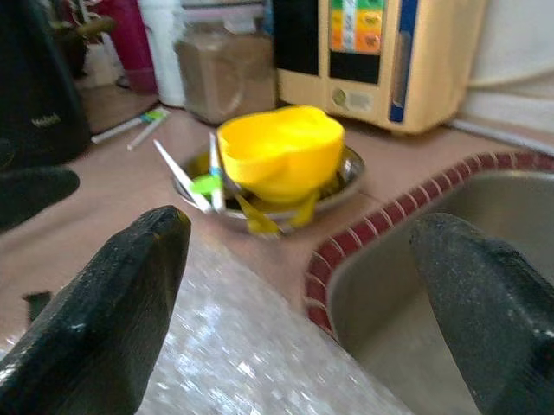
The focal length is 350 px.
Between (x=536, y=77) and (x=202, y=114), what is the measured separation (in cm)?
40.3

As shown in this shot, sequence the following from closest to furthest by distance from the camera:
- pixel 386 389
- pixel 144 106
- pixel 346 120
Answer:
pixel 386 389 → pixel 346 120 → pixel 144 106

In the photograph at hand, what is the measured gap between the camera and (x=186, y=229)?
97 mm

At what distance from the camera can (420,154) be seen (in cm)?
36.8

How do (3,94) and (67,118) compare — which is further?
(67,118)

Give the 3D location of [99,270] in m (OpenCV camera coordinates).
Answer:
(-0.033, 0.012, 0.064)

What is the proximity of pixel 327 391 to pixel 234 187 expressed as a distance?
0.17 meters

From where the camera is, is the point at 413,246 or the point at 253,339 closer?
the point at 413,246

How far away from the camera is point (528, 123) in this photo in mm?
411

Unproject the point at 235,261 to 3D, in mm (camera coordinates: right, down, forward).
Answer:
(-21, 30, 179)

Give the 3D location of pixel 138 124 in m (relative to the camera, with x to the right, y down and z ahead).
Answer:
(-0.201, -0.115, 0.504)

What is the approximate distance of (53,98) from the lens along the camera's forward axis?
0.37 metres

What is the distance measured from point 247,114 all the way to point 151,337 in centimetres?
42.5

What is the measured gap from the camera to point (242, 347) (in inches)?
5.47

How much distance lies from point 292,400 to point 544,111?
1.450 feet

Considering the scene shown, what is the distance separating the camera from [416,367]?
0.33 m

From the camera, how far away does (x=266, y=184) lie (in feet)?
0.83

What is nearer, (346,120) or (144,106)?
(346,120)

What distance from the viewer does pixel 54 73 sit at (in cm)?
36.8

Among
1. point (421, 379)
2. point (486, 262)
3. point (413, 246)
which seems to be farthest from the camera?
point (421, 379)

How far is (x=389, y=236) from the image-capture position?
0.920 ft

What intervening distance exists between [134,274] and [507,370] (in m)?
0.07

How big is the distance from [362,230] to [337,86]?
20.7 cm
